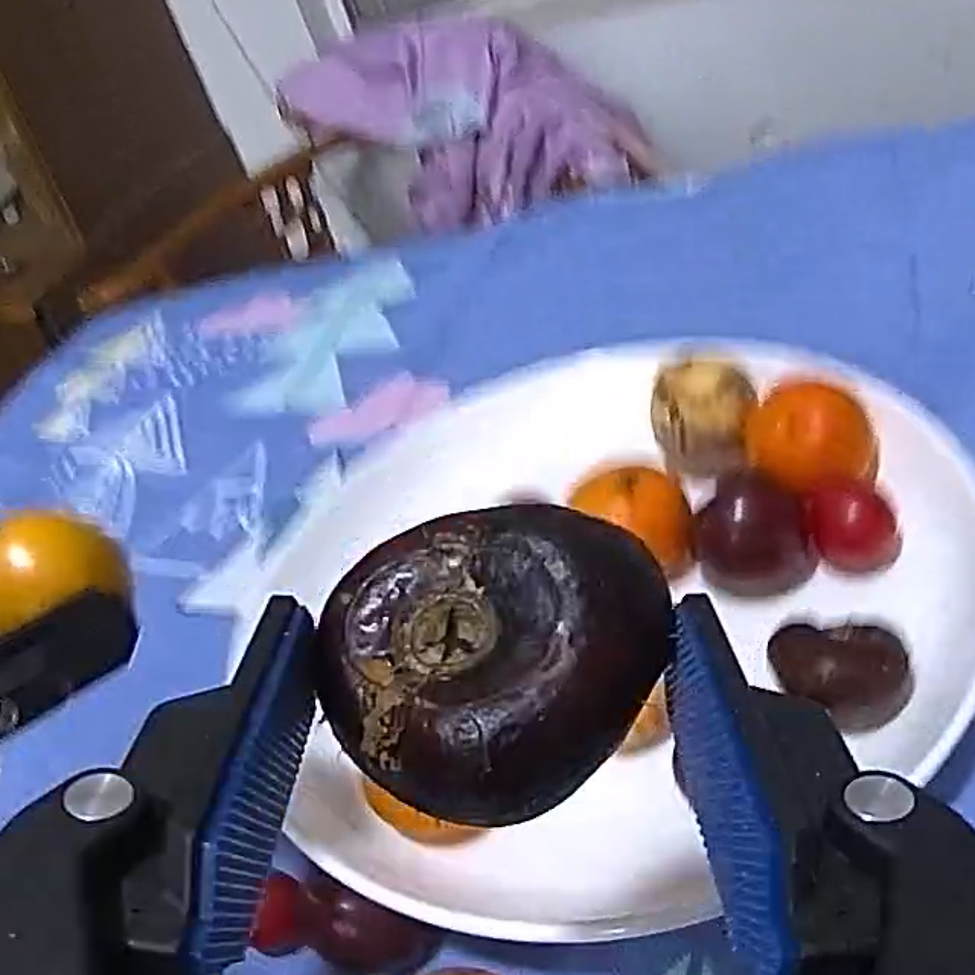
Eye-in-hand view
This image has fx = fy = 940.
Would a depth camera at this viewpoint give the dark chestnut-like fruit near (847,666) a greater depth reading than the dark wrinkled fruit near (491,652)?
yes
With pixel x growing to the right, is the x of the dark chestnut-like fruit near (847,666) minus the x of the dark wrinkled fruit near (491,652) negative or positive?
positive
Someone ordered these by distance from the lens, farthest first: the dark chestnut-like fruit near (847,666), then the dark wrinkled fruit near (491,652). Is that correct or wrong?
correct
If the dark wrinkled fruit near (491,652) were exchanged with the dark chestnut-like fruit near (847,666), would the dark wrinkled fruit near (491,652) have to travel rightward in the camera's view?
yes
